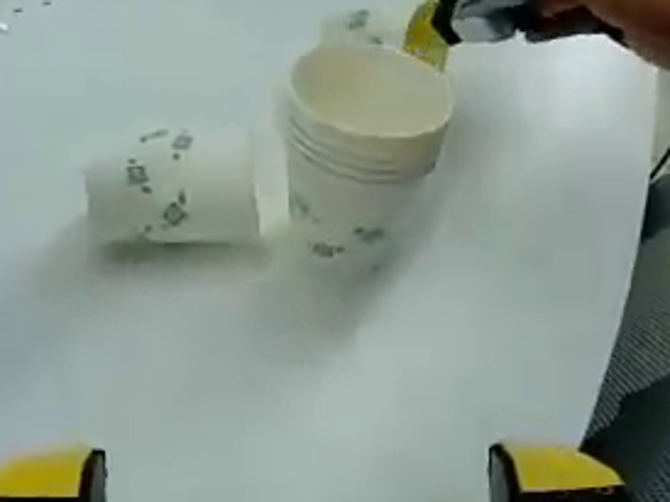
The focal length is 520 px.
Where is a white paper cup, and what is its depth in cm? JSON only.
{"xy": [184, 187], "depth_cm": 24.5}
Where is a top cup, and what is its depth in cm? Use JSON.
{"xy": [368, 104], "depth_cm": 24.4}
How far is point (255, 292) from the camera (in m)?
0.266
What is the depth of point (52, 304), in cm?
24.7
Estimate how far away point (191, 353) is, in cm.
23.8
